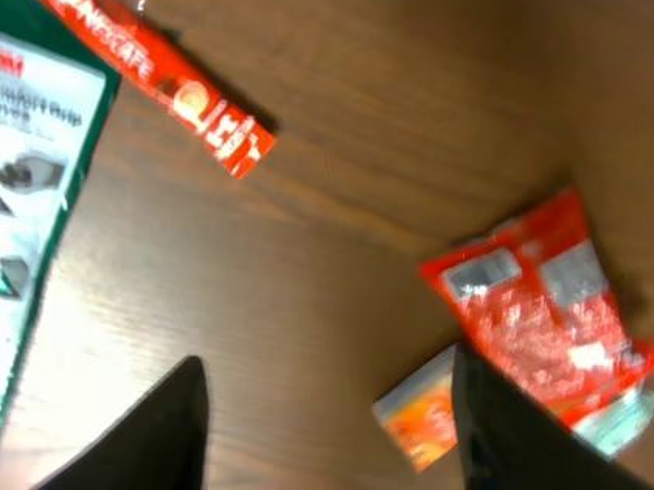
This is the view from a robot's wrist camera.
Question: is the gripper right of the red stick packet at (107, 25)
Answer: yes

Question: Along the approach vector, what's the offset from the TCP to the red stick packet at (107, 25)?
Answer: around 0.21m

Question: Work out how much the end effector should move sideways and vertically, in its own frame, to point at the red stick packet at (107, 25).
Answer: 0.11m left, 0.05m up

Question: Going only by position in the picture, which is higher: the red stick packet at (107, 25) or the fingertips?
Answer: the red stick packet at (107, 25)

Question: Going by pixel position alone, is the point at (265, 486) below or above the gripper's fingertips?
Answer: below

